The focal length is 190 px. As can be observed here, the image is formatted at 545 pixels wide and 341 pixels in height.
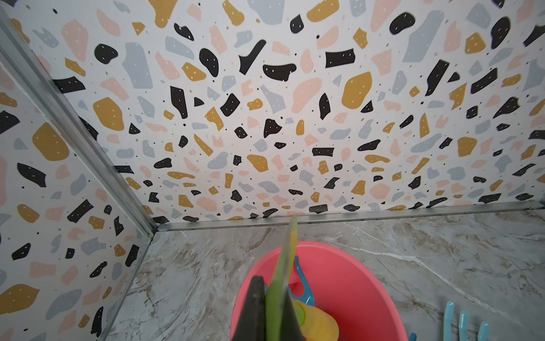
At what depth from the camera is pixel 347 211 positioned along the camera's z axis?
22.73 inches

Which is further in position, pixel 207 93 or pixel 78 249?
pixel 78 249

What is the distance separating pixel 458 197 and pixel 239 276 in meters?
0.641

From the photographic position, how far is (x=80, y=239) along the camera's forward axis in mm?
410

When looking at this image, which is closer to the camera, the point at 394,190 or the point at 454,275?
the point at 454,275

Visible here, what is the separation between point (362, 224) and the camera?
528 millimetres

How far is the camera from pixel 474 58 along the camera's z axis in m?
0.341

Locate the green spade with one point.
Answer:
(284, 259)

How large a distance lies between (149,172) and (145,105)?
169 millimetres

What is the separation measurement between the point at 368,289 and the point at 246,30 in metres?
0.414

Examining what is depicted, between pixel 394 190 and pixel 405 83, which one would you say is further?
pixel 394 190

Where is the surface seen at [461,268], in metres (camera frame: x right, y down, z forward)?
(0.435, 0.191, 0.430)

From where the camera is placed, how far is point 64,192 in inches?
15.11

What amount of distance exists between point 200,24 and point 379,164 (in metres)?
0.467

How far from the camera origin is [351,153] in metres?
0.459

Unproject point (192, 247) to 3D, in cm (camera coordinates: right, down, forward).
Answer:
(-21.1, 17.8, 52.3)

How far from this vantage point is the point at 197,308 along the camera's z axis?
41.7cm

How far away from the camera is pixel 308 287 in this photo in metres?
0.311
